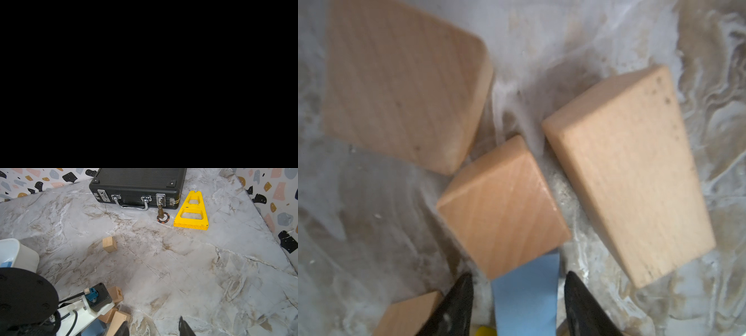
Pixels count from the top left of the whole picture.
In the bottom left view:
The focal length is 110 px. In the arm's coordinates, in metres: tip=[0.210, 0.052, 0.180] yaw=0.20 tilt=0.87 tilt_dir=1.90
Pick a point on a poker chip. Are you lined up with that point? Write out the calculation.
Poker chip: at (163, 216)
Spot straight below the gripper: (166, 318)
Offset right in the picture ≈ 0.001 m
Offset up in the picture ≈ 0.269 m
Picture right, in the arm's axes = (cos(yaw), sin(yaw)) = (cos(0.20), sin(0.20)) = (0.980, 0.199)
Picture up, in the arm's axes = (-sin(yaw), cos(yaw)) = (-0.199, 0.980)
Move = offset right × picture right + offset up × picture up = 0.001 × (0.980, 0.199) + 0.269 × (-0.199, 0.980) = (-0.053, 0.264) m
Goal = tip + move = (0.210, 0.052) + (-0.053, 0.264) = (0.157, 0.316) m
Length of the move = √((-0.053)² + 0.264²) = 0.269 m
Lined up (within 0.02 m)? 0.269 ≥ 0.02, so no
